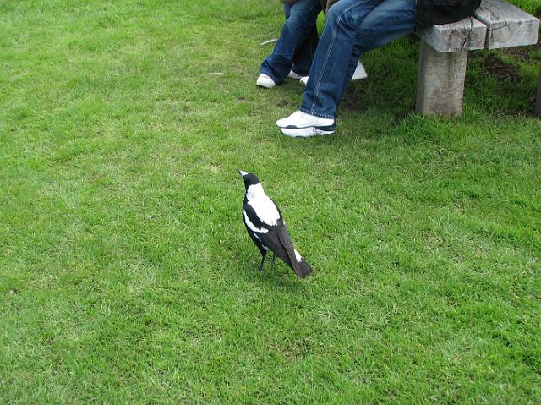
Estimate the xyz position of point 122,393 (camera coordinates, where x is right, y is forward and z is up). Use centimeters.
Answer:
(-61, 234, -78)

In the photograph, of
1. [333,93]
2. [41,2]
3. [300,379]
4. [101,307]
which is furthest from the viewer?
[41,2]

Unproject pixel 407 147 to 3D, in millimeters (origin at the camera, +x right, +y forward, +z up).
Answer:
(934, 3869, 373)

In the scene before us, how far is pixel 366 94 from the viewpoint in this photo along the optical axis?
4715 mm

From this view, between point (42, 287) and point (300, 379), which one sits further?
point (42, 287)

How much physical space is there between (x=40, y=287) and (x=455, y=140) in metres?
2.74

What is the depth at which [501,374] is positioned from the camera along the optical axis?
7.56ft

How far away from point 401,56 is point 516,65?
0.97 metres

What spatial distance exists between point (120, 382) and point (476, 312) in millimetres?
1608

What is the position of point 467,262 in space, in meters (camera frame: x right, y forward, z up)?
(1.01, 2.90, -0.31)

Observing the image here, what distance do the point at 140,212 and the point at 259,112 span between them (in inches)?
60.3

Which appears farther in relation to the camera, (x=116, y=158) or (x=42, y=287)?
(x=116, y=158)

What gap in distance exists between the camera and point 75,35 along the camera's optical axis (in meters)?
6.19

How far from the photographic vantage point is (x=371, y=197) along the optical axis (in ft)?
11.3

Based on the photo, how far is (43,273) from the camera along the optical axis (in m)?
3.00

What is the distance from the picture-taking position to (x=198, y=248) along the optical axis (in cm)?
313

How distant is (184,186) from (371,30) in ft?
5.46

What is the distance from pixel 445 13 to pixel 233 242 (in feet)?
6.76

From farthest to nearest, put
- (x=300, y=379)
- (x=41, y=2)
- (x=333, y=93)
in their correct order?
(x=41, y=2) → (x=333, y=93) → (x=300, y=379)

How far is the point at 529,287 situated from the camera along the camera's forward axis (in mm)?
2717

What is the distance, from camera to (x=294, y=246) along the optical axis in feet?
10.1

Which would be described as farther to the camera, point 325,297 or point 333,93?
point 333,93

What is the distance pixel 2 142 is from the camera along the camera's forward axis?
4.25m
